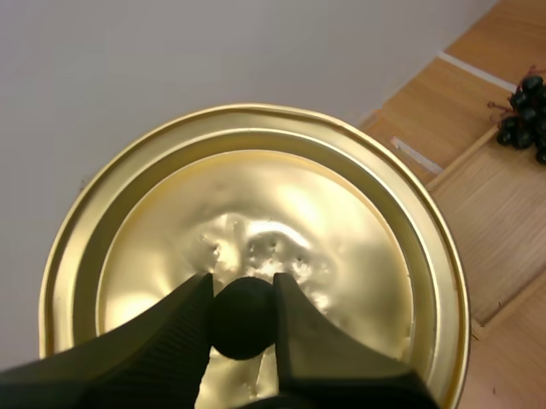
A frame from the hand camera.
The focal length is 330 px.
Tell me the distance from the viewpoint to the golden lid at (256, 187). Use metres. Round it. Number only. 0.15
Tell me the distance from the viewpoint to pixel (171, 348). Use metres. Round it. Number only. 0.08
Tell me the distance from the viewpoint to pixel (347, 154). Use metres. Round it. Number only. 0.14
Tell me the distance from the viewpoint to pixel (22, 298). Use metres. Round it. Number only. 0.34
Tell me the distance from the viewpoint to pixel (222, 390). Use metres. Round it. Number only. 0.13
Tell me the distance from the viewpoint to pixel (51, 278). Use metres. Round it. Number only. 0.13
